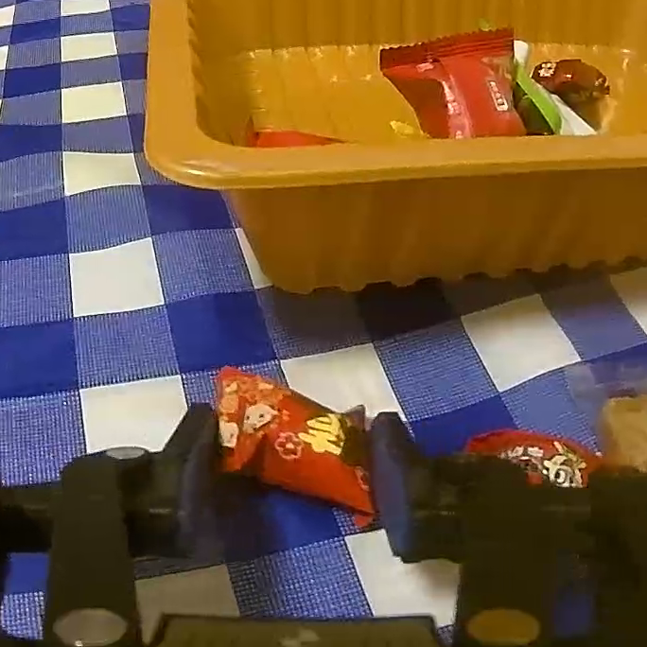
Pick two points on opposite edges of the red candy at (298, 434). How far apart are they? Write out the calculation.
Actual size: about 2.2 cm
Opposite edges: (279, 489), (311, 400)
Size in the image = sqrt((311 - 279)^2 + (489 - 400)^2) = 95 px
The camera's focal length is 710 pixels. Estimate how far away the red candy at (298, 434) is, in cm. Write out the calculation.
Distance from the camera = focal length * actual size / size in the image = 710 * 2.2 / 95 = 16.4 cm
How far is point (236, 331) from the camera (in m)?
0.20
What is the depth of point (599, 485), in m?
0.09
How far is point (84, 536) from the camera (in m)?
0.08
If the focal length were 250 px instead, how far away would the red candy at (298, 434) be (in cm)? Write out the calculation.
Distance from the camera = focal length * actual size / size in the image = 250 * 2.2 / 95 = 5.8 cm
